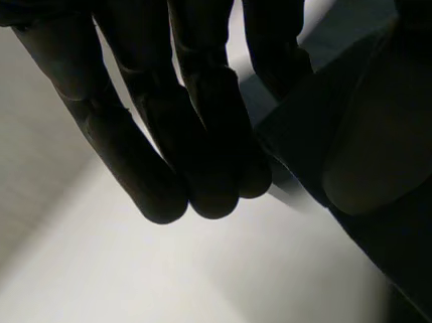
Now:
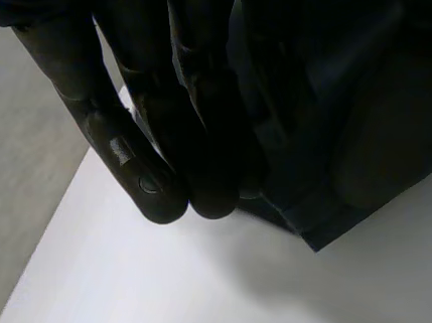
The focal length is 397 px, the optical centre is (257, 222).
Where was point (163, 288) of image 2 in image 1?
[179, 228]
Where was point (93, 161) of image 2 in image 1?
hidden
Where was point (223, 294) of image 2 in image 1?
[215, 239]
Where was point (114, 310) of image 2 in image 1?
[143, 235]
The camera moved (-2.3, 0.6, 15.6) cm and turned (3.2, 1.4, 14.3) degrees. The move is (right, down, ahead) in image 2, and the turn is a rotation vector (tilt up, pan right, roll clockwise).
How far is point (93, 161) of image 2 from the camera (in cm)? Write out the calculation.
In image 1: hidden, so can't triangulate
Depth ≈ 47.3 cm
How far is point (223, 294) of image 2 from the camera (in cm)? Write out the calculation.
In image 1: (215, 239)
Lens distortion: small
With the camera's turn undone = (215, 239) rotated by (-3.2, -1.4, -14.3) degrees = (213, 272)
Disparity in y = 272 - 294 = -22 px
Pixels from centre = 272 - 222 = 50 px
Depth = (focal length · move down - pixels from centre · move ahead) / disparity = (397 · 0.6 - 50 · 15.6) / (-22) = (238.2 - 780) / (-22) = -541.8 / (-22) = 24.6 cm
